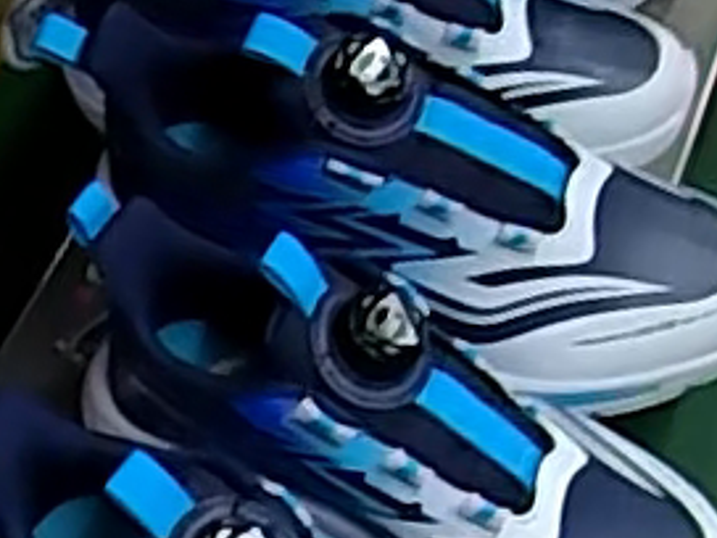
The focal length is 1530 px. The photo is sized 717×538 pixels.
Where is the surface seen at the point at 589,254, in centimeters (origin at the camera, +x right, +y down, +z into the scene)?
(8.4, -0.5, 56.5)

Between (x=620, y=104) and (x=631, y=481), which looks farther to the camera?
(x=620, y=104)

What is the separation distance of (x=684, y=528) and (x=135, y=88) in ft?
0.814

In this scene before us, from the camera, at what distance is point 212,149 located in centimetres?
57.5

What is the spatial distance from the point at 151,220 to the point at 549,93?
18.8cm

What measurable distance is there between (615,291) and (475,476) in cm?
10.6

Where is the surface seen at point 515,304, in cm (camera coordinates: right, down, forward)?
(5.7, 1.3, 56.7)

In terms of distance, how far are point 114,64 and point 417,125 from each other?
113mm

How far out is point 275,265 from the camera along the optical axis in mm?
483

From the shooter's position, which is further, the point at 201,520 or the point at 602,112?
the point at 602,112

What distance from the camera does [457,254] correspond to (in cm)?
55.9

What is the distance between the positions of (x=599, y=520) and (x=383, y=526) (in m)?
0.071

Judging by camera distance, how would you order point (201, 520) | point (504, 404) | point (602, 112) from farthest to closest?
1. point (602, 112)
2. point (504, 404)
3. point (201, 520)

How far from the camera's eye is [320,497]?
504 mm

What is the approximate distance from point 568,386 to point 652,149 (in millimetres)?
116

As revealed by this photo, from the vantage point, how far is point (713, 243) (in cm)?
58.1

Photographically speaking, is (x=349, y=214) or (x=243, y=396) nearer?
(x=243, y=396)

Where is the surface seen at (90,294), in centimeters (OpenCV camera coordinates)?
(-11.2, 1.0, 63.2)

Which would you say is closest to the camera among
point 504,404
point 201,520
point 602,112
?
point 201,520

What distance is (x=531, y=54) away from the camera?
2.018ft

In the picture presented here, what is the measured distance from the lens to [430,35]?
0.603 meters

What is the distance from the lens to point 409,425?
49.2cm

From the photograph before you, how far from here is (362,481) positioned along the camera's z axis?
494 millimetres
